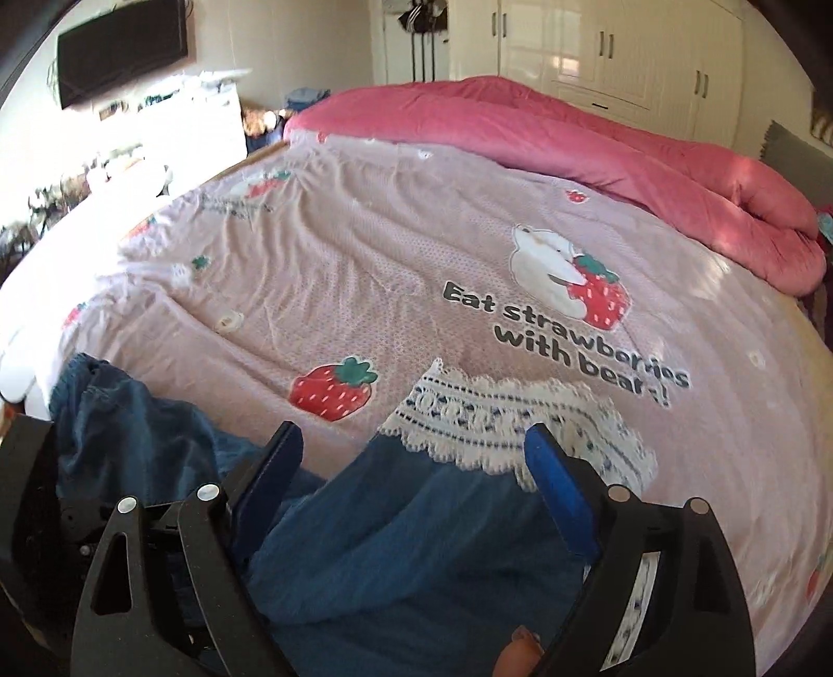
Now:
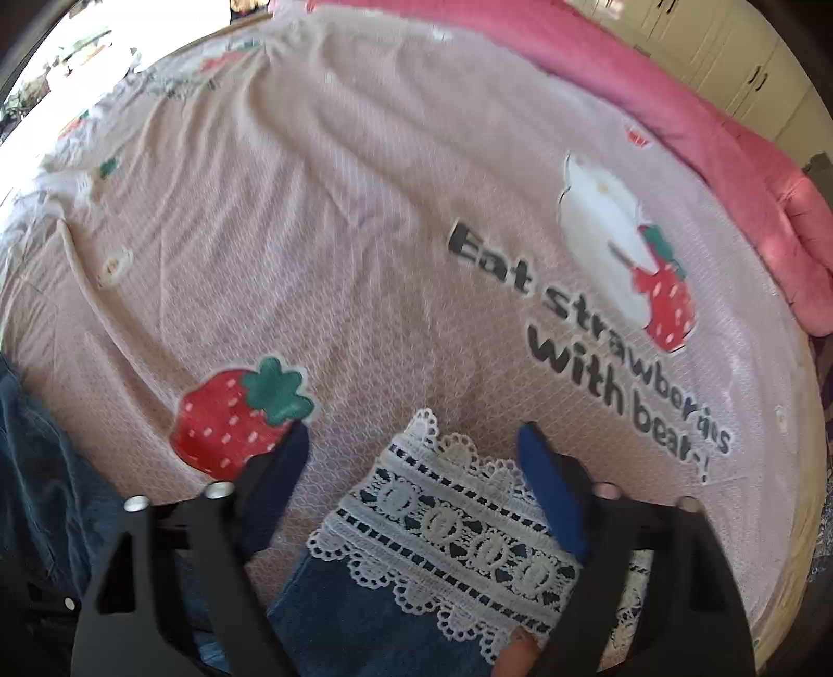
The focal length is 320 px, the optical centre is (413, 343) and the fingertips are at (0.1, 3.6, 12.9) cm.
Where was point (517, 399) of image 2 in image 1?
[490, 359]
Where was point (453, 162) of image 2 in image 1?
[441, 248]
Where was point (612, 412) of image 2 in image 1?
[561, 364]
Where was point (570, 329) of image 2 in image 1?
[522, 324]
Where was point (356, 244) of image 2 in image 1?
[391, 300]
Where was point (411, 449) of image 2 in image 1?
[430, 375]
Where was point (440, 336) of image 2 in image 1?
[443, 336]
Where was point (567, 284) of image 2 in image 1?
[517, 302]
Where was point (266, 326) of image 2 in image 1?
[346, 343]
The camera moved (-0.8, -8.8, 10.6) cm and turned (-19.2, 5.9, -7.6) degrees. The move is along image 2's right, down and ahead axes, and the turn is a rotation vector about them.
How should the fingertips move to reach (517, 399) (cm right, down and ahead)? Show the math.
Same point in image 1: (490, 359)
Lens distortion: small
With the camera's turn undone = (490, 359) rotated by (19.2, -5.9, 7.6) degrees = (462, 258)
Shift in y = 258 - 399 = -141 px
Pixels from centre = 258 - 343 = -85 px
Depth = (focal length × move down - pixels from centre × move ahead) / shift = (320 × (-8.8) - (-85) × 10.6) / (-141) = (-2816 - (-901)) / (-141) = -1915 / (-141) = 13.6 cm
Right of the camera ≈ 4.6 cm
Down from the camera ≈ 2.5 cm
From the fingertips = (right, down, depth) - fingertips = (4.6, 2.5, 13.6) - (0.1, 3.6, 12.9) = (4.5, -1.1, 0.7) cm
Would closing now pinch that exact spot? maybe
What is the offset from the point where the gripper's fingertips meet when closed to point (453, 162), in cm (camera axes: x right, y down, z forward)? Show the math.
Same point in image 1: (441, 248)
Lens distortion: too large to triangulate
Depth by eye ≈ 19.0 cm
Right of the camera ≈ 2.7 cm
Down from the camera ≈ -12.2 cm
From the fingertips = (right, down, depth) - fingertips = (2.7, -12.2, 19.0) - (0.1, 3.6, 12.9) = (2.6, -15.8, 6.1) cm
Would closing now pinch that exact spot? no
